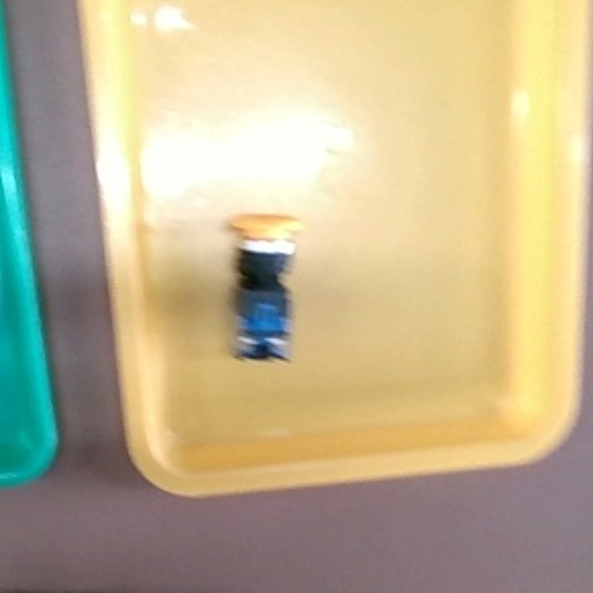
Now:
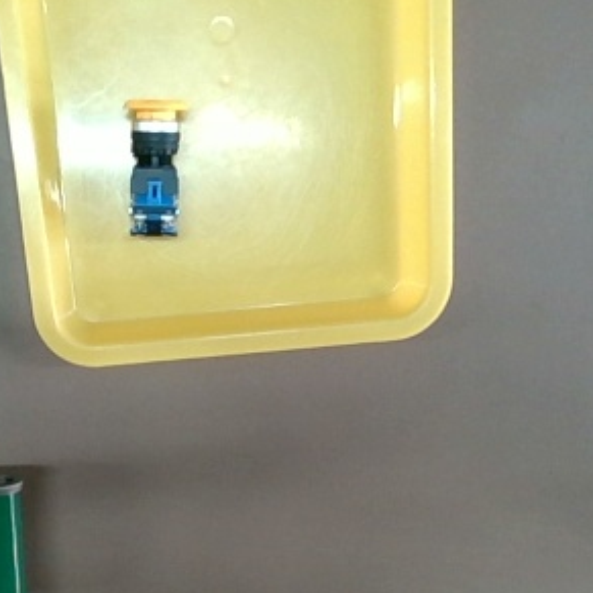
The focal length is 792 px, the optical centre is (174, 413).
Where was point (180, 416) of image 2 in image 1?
[276, 540]
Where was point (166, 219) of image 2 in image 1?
[274, 342]
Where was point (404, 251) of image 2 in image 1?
[518, 369]
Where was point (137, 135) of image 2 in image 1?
[244, 254]
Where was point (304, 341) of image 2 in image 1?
[415, 467]
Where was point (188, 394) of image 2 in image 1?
[286, 517]
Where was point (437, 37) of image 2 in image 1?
[567, 152]
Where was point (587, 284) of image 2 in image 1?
out of view
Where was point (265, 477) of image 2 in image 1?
out of view
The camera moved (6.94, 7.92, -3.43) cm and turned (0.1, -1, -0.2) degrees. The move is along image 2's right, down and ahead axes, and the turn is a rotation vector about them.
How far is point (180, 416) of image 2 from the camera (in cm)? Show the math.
In image 1: (276, 540)
Lens distortion: small
Without the rotation = (276, 540) rotated by (-0.1, 1, 0.2) degrees = (290, 542)
Parallax in y = 542 − 416 = 126 px
Pixels from centre = 542 − 413 = 129 px
Depth = (focal length × move down − pixels from centre × move ahead) ÷ parallax = (792 × 7.92 − 129 × (-3.43)) ÷ 126 = (6272.64 − (-442.47)) ÷ 126 = 6715.11 ÷ 126 = 53.3 cm
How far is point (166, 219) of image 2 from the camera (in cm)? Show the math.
In image 1: (274, 342)
Lens distortion: small
Without the rotation = (274, 342) rotated by (-0.1, 1, 0.2) degrees = (288, 344)
Parallax in y = 344 − 219 = 125 px
Pixels from centre = 344 − 413 = -69 px
Depth = (focal length × move down − pixels from centre × move ahead) ÷ parallax = (792 × 7.92 − (-69) × (-3.43)) ÷ 125 = (6272.64 − 236.67) ÷ 125 = 6035.97 ÷ 125 = 48.3 cm
